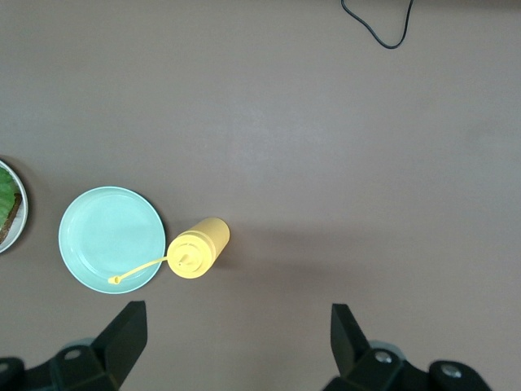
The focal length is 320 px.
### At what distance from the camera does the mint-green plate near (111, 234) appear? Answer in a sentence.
Relative to the camera, the mint-green plate near (111, 234) sits at a depth of 58.8cm.

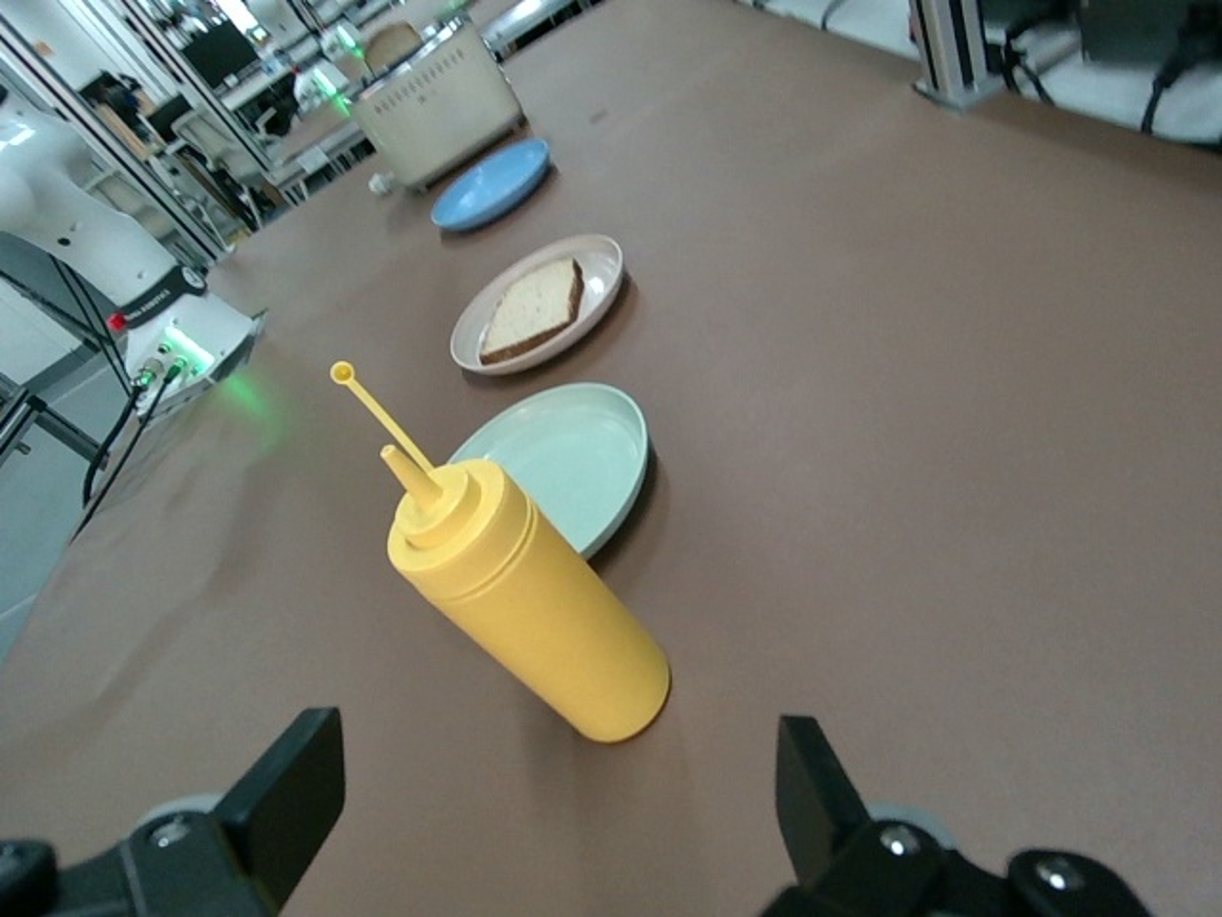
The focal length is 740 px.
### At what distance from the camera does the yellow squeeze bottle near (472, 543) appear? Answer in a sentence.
Relative to the camera, the yellow squeeze bottle near (472, 543) sits at a depth of 28.8cm.

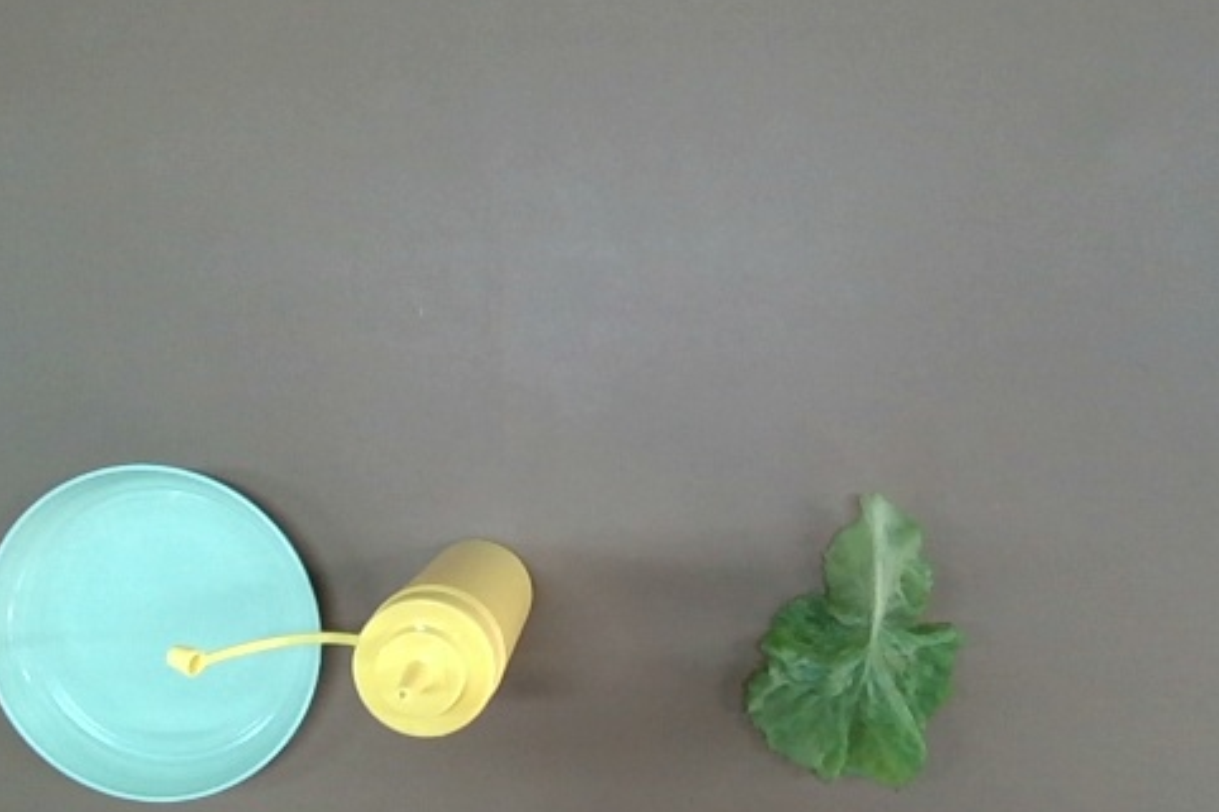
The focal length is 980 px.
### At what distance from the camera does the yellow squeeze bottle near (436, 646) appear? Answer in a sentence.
Relative to the camera, the yellow squeeze bottle near (436, 646) sits at a depth of 40.5cm.

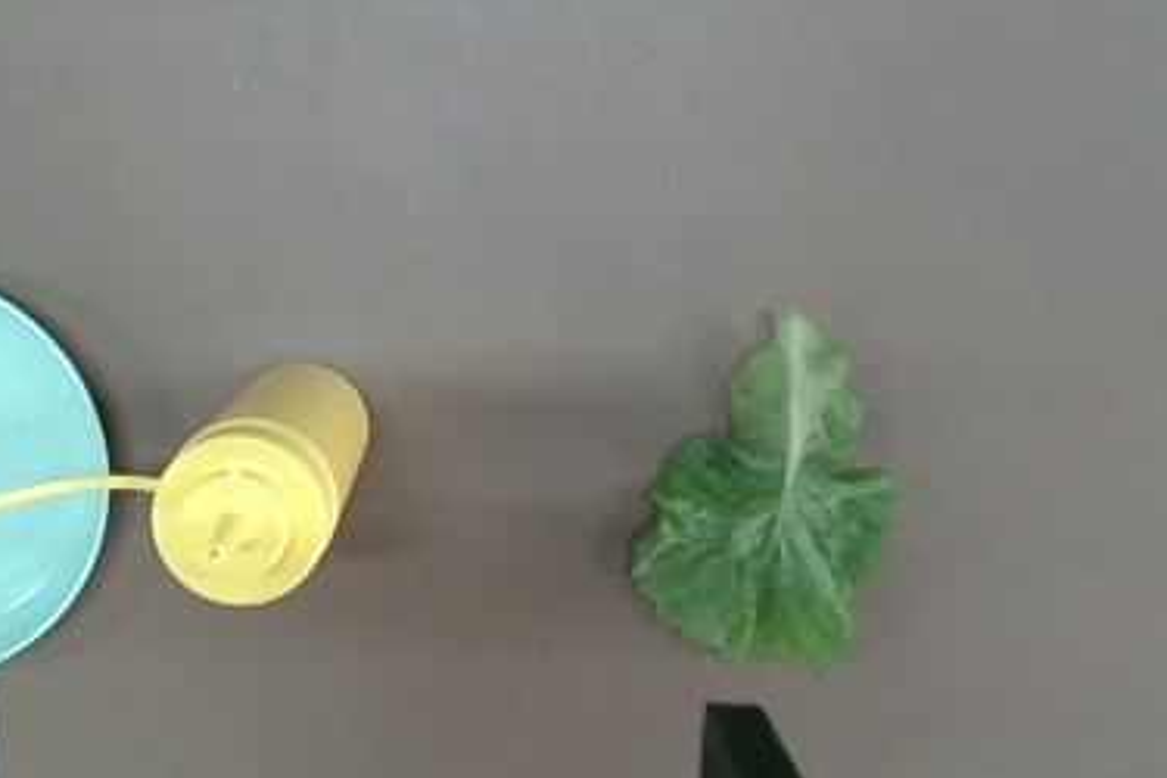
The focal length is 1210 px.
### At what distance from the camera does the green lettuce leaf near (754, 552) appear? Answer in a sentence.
Relative to the camera, the green lettuce leaf near (754, 552) sits at a depth of 56.4cm.

